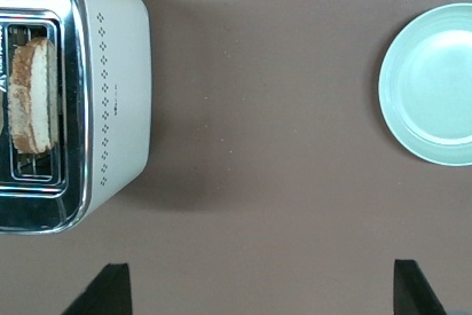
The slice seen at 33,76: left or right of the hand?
left
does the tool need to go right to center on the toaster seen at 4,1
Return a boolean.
false
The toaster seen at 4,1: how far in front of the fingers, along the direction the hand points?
22.2cm
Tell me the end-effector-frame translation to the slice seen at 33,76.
20.1cm left, 6.7cm up, 20.0cm forward
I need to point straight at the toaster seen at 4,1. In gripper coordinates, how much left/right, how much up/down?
23.7cm left, 13.0cm up
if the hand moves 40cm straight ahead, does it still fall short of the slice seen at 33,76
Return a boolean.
false
